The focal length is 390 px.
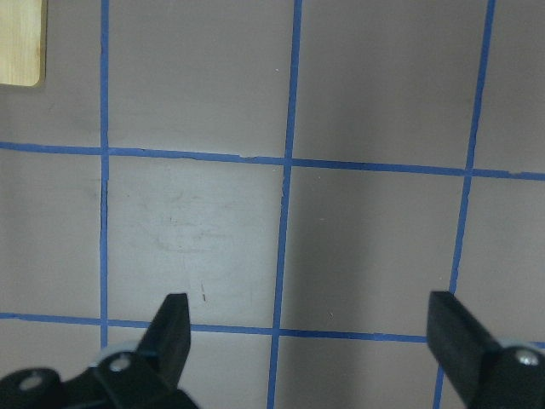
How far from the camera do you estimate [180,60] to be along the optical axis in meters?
0.51

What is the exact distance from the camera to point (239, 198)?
1.735 ft

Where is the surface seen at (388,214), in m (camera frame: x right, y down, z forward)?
(0.153, 0.011, 0.532)

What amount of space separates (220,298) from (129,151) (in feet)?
0.76

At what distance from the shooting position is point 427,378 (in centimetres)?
54.9

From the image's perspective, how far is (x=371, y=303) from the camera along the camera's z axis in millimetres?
541

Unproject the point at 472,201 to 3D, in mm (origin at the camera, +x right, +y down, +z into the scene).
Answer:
(265, -6, 531)

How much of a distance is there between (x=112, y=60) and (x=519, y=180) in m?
0.56

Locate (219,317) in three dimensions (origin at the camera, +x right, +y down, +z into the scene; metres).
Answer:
(-0.076, 0.153, 0.543)

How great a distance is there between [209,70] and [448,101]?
31.7 cm

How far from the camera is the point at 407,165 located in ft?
1.73

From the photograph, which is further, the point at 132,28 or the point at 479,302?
the point at 479,302

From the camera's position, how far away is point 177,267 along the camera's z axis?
1.761 feet

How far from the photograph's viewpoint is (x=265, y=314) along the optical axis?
0.54 metres

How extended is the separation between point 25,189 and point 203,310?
0.29 metres

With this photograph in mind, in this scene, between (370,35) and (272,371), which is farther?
(272,371)

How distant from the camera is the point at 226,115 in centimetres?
51.9

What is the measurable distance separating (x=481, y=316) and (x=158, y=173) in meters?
0.48

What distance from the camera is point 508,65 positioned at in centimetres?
51.7

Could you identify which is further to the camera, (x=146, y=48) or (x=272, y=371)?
(x=272, y=371)

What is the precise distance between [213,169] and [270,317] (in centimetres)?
21.5
